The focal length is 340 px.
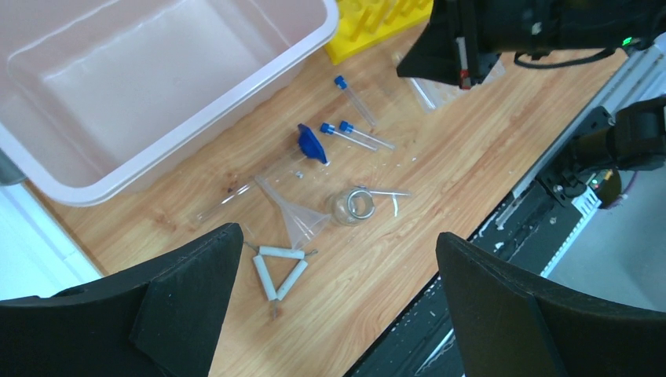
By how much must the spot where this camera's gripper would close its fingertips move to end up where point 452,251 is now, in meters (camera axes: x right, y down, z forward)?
(0.043, 0.004, -0.023)

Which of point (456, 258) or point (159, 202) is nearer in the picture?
point (456, 258)

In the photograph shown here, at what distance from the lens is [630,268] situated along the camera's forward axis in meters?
0.561

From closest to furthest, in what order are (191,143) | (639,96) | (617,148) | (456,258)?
(456,258) → (191,143) → (617,148) → (639,96)

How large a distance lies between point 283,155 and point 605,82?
1.953ft

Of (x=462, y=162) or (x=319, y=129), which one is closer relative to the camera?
(x=319, y=129)

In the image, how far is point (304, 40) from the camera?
1.006ft

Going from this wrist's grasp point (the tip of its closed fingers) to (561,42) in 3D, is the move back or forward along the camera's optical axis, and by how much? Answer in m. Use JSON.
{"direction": "forward", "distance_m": 0.094}

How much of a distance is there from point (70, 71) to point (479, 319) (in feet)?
1.579

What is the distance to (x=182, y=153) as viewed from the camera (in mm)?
354

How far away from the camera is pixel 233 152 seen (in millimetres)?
420

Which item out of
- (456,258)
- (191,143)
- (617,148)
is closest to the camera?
(456,258)

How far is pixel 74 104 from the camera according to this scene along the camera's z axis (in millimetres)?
380

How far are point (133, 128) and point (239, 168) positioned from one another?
0.421ft

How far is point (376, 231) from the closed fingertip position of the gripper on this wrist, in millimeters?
312

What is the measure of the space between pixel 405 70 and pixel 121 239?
0.364 m

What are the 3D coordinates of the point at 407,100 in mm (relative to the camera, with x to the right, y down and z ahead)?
(99, -134, 493)

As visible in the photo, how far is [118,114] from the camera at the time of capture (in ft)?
1.282

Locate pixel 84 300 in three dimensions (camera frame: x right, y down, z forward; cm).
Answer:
(-4.9, 2.1, 6.5)

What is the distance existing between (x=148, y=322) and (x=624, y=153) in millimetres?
576

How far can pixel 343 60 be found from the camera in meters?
0.473

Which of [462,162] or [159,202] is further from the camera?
[462,162]

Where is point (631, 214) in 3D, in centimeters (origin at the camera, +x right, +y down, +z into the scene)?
(50.6, 3.9, 57.9)

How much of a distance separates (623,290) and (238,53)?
0.699m

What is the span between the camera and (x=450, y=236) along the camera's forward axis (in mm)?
136

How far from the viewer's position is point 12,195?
13.85 inches

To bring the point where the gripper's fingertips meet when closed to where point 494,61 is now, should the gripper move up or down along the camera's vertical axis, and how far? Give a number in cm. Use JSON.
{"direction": "up", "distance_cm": 13.3}
